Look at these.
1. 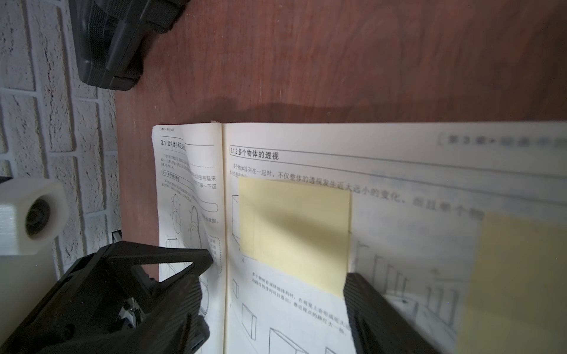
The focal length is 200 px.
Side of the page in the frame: right.
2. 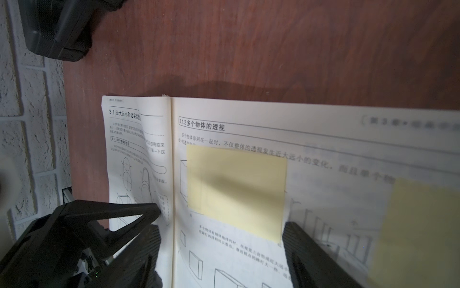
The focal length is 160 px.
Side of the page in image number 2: left.
